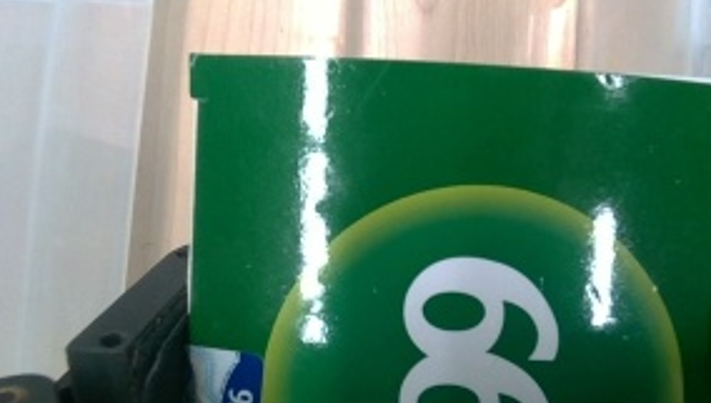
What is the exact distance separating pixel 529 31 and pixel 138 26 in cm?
16.1

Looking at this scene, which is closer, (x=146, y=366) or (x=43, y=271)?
(x=146, y=366)

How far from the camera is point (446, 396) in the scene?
7.0cm

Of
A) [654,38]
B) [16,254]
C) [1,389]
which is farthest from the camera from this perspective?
[16,254]

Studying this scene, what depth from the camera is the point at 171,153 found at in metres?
0.230

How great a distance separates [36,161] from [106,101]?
1.52 inches

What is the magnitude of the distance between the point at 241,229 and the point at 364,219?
16mm

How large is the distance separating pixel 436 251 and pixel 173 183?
0.179m

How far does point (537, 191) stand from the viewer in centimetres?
7.0

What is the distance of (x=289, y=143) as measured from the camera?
0.073 meters

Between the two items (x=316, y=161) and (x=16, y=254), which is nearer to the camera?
(x=316, y=161)

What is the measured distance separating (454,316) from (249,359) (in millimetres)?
28

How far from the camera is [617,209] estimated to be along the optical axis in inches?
2.73

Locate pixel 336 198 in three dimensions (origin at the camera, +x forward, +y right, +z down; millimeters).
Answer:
(72, -2, 0)

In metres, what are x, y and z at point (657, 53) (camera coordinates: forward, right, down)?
(0.212, 0.121, -0.059)

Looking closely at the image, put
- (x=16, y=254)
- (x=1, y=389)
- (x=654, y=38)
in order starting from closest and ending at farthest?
(x=1, y=389)
(x=654, y=38)
(x=16, y=254)

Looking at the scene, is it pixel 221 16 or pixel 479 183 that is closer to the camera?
pixel 479 183

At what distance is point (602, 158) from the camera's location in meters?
0.069

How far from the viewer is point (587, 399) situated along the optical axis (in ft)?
0.225

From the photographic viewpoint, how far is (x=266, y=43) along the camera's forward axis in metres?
0.230

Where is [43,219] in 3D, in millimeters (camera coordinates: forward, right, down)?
(234, -129, 8)

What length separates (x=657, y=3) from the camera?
0.702 ft
